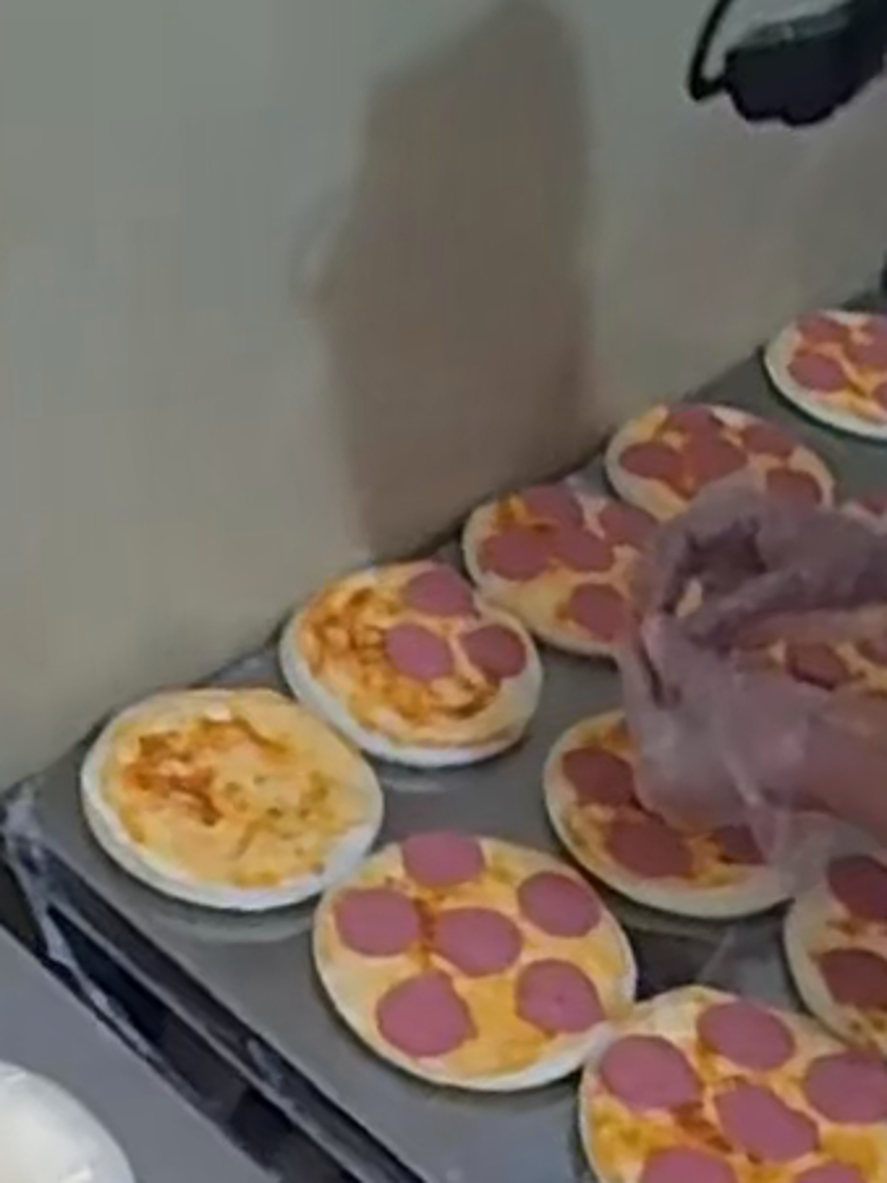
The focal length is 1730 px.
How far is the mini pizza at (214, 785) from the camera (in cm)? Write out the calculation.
Opposite edges: (80, 799), (383, 799)
True span ≈ 15.6 cm
Span in pixels = 383 - 80 = 303 px
Depth = focal length * true span / span in pixels = 1730 * 15.6 / 303 = 89.1 cm
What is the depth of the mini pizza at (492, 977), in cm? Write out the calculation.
Opposite edges: (312, 963), (636, 963)
True span ≈ 15.6 cm
Span in pixels = 636 - 312 = 324 px
Depth = focal length * true span / span in pixels = 1730 * 15.6 / 324 = 83.3 cm
